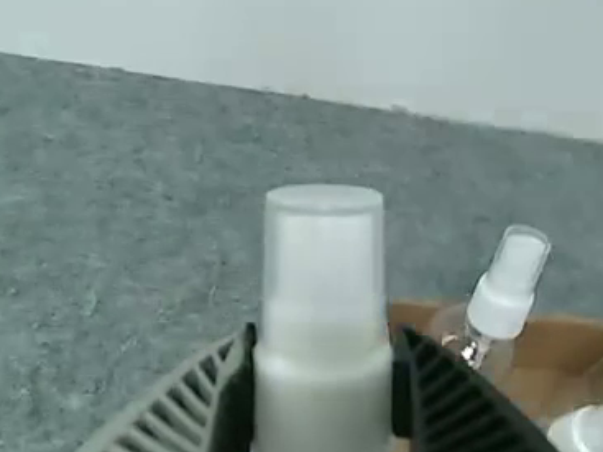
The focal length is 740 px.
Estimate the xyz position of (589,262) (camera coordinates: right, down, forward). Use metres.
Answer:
(0.194, 0.024, 0.487)

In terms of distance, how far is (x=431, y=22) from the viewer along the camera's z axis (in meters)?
0.49

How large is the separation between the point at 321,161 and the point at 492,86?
0.472ft

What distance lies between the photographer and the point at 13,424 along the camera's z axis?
1.120 feet

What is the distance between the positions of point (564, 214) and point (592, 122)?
0.315 ft

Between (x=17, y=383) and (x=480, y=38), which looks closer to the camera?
(x=17, y=383)

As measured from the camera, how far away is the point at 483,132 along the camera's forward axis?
54.7 centimetres

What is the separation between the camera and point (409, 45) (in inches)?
19.83

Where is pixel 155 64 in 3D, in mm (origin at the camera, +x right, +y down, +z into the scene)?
(-98, -109, 516)

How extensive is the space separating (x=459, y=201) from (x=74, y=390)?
0.894 feet

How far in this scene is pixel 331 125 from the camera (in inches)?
20.28

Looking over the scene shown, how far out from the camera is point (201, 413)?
106mm

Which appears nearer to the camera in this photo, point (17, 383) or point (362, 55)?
point (17, 383)

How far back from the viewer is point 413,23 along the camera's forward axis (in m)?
0.49

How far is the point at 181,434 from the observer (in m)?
0.10

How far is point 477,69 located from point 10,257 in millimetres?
326

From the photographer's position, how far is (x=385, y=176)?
498 millimetres

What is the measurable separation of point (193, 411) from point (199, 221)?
33.4cm

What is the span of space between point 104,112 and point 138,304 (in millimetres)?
142

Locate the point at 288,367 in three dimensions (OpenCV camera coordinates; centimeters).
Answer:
(-0.2, 2.3, 11.9)

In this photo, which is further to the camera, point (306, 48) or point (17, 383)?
point (306, 48)
